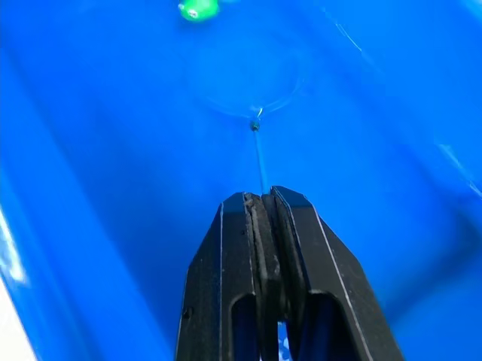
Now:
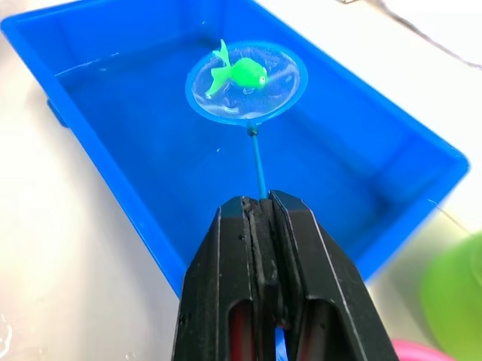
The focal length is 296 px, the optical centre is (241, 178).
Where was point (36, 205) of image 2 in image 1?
out of view
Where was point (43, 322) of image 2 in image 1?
out of view
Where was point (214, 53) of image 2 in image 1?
out of view
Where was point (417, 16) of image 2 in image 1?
out of view
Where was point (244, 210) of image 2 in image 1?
on the gripper
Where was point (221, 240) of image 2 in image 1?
on the gripper
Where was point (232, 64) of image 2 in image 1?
out of view
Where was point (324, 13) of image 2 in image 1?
out of view
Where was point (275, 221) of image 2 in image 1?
on the gripper
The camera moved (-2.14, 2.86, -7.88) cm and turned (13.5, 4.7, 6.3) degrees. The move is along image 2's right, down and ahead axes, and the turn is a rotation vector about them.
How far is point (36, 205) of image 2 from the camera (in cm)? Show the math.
In image 1: out of view, so can't triangulate
Estimated depth ≈ 22.8 cm
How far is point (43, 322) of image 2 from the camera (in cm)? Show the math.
In image 1: out of view, so can't triangulate
Estimated depth ≈ 18.8 cm
